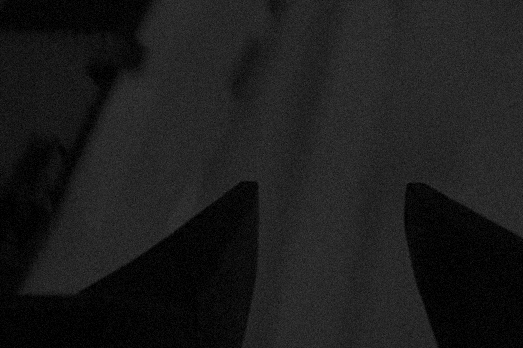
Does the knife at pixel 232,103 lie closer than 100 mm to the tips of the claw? No.
